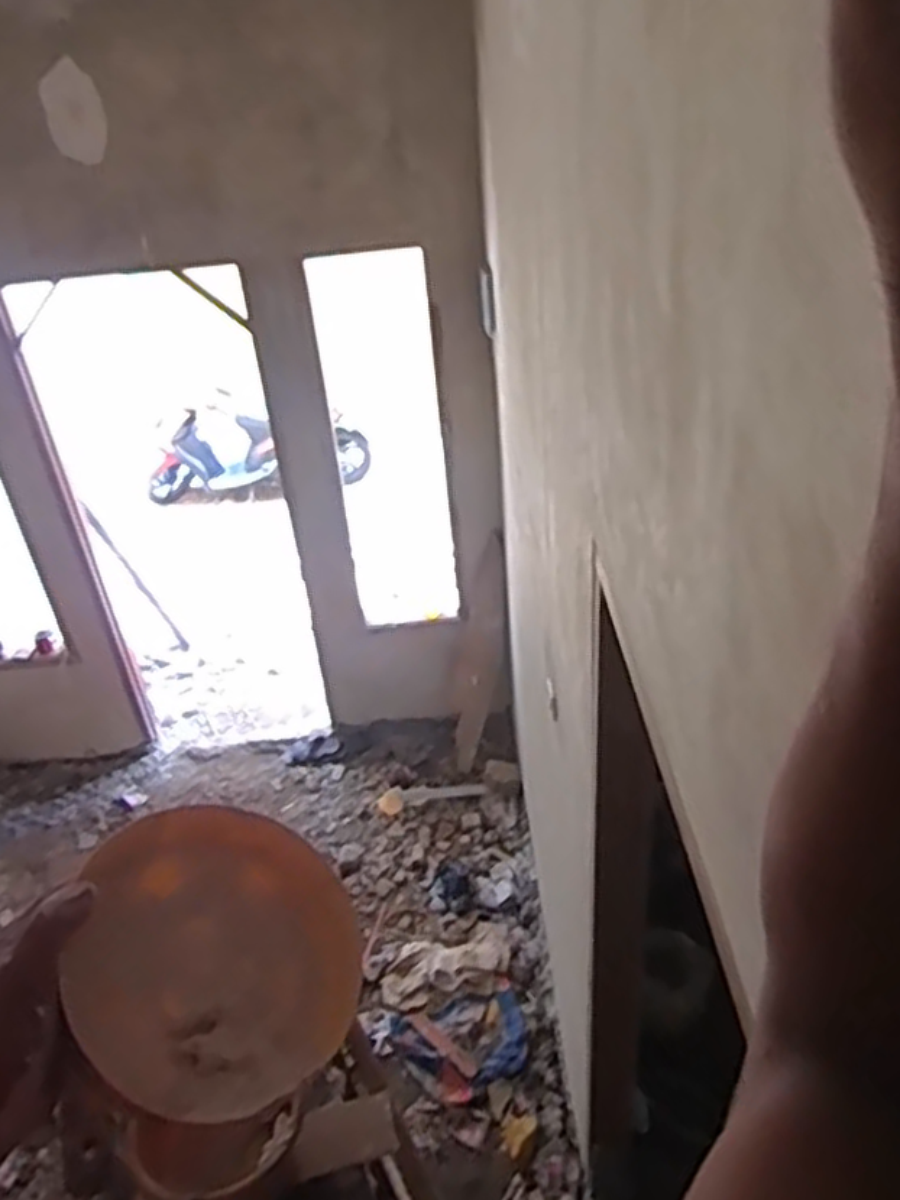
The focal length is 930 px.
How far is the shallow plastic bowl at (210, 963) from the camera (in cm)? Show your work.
Edges: (210, 805), (210, 1124)
True span ≈ 18.5 cm
Span in the image = 1124 - 805 = 319 px
Depth = focal length · true span / span in the image = 930 · 18.5 / 319 = 53.9 cm
